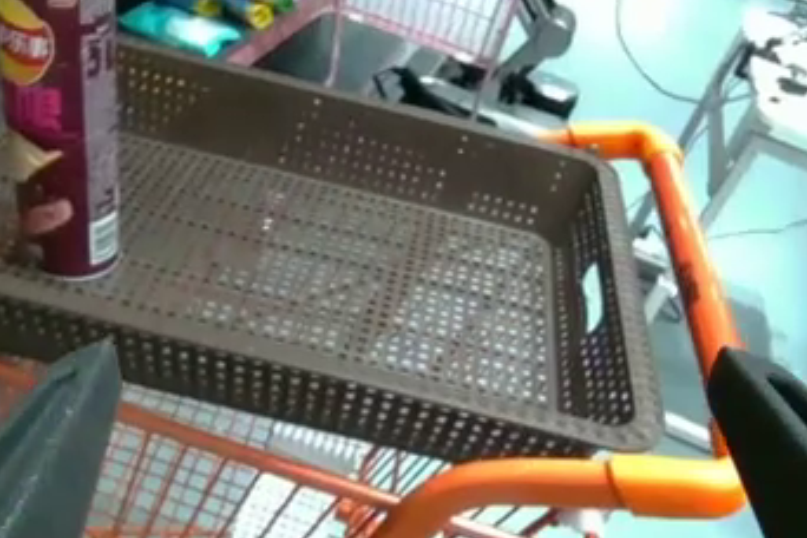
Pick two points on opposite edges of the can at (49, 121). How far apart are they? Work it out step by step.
Physical span ≈ 6.4 cm
Edge pixels: (6, 123), (119, 120)
Span in pixels = √((119 - 6)² + (123 - 120)²) = 113 px
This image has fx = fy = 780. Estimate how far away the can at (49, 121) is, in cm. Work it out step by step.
Depth = focal length × physical span / span in pixels = 780 × 6.4 / 113 = 44.2 cm
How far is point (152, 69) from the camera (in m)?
0.635
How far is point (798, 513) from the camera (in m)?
0.098
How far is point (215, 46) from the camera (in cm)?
134.4
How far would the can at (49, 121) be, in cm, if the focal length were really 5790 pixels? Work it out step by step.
Depth = focal length × physical span / span in pixels = 5790 × 6.4 / 113 = 327.9 cm
